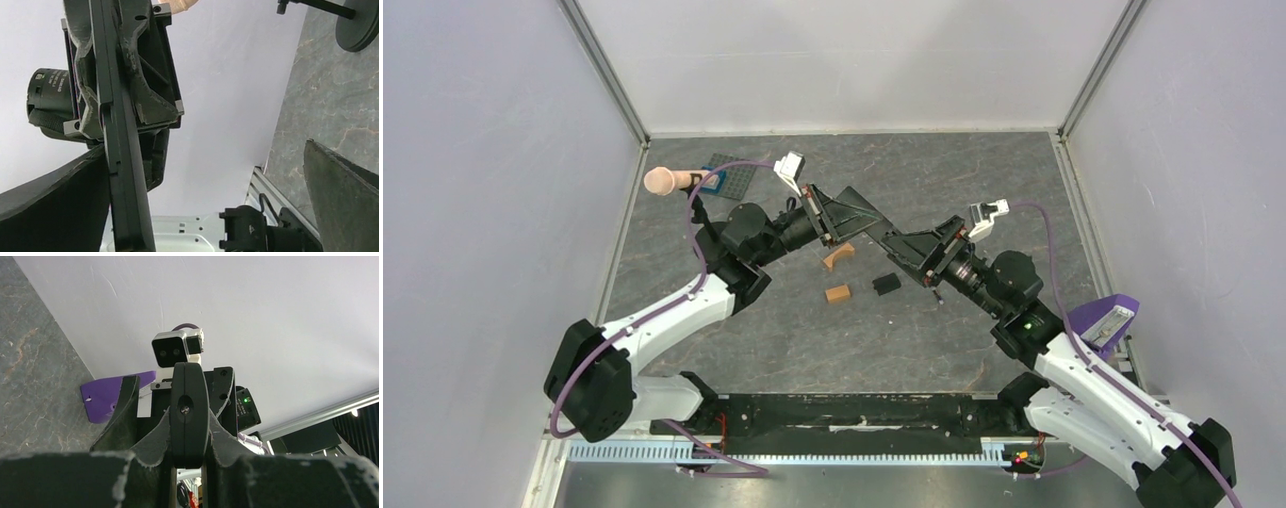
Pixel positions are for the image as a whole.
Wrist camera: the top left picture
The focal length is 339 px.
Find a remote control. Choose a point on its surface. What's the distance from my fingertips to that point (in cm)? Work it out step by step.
Where the fingertips would meet: pixel (209, 149), depth: about 14.9 cm
Remote control: pixel (118, 134), depth: about 12.1 cm
Forward = object depth - fingertip depth = 12.1 - 14.9 = -2.8 cm
Right of the fingertips: about -3.2 cm
Down from the fingertips: about -0.9 cm
Total distance = sqrt(forward^2 + right^2 + down^2) = sqrt((-2.8)^2 + (-3.2)^2 + (-0.9)^2) = 4.3 cm
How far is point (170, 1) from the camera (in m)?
0.502
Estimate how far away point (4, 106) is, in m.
0.739
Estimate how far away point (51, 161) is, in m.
0.775
